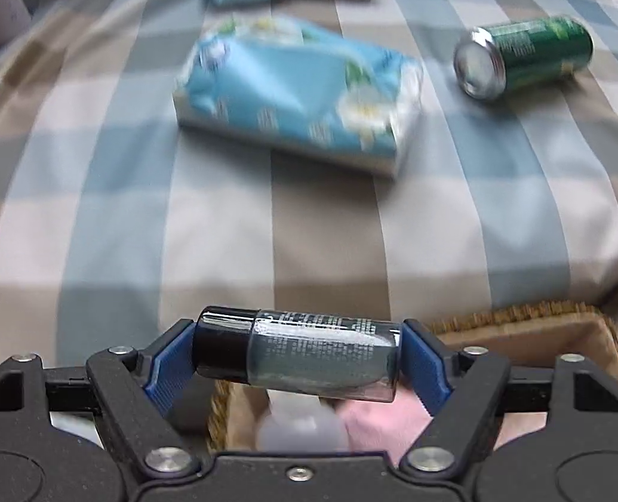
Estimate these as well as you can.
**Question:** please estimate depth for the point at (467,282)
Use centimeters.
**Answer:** Around 24.4 centimeters.

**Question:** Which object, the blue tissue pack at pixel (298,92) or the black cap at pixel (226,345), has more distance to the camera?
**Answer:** The blue tissue pack.

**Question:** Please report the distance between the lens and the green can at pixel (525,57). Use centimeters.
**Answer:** Around 28.0 centimeters.

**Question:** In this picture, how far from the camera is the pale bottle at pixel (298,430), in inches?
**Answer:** Around 7.5 inches.

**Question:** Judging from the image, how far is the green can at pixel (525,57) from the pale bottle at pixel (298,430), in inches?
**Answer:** Around 11.5 inches.

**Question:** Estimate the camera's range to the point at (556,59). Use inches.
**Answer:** Around 11.6 inches.

